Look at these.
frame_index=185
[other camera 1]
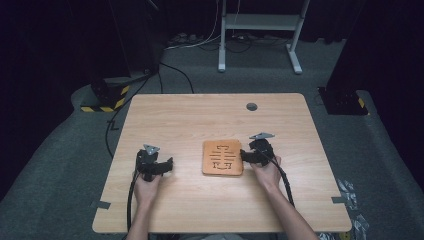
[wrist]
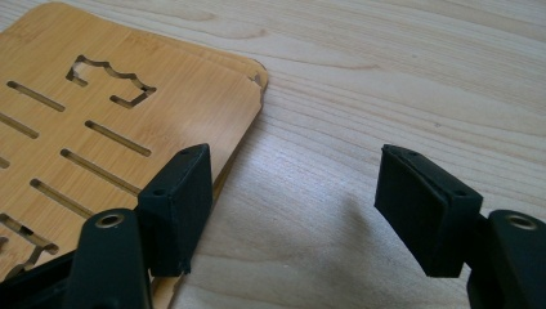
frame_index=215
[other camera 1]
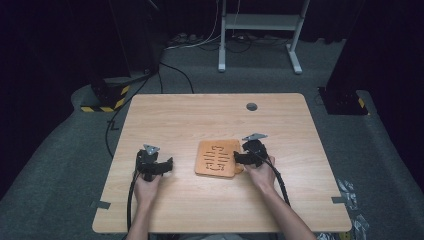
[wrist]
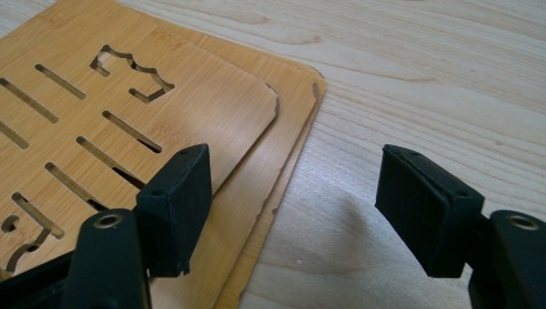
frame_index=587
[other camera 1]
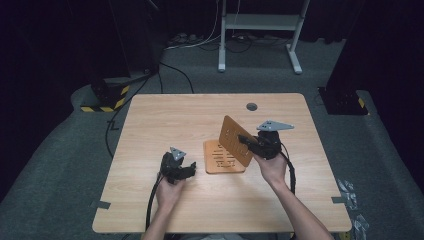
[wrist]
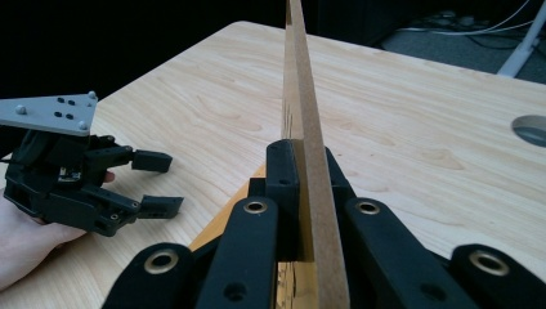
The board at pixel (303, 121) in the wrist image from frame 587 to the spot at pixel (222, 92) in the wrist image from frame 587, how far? 14.3 inches
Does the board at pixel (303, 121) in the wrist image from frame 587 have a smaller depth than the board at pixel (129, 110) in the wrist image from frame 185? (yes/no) Yes
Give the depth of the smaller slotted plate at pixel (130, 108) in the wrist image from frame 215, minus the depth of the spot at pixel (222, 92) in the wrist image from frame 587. -11.8 inches
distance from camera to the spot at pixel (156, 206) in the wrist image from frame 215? 2.6 inches
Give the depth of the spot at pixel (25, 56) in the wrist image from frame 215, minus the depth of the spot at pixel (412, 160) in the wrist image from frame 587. -5.5 inches
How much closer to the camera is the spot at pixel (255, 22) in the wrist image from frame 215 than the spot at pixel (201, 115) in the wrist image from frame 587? 9.2 inches
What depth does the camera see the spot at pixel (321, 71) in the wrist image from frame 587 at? 16.6 inches
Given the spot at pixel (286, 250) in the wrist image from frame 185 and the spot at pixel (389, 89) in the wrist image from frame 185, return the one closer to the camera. The spot at pixel (286, 250) in the wrist image from frame 185
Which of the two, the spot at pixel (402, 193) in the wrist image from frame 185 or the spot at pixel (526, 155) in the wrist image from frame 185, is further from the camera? The spot at pixel (526, 155) in the wrist image from frame 185
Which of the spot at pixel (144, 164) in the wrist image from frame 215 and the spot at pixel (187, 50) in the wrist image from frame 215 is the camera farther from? The spot at pixel (187, 50) in the wrist image from frame 215
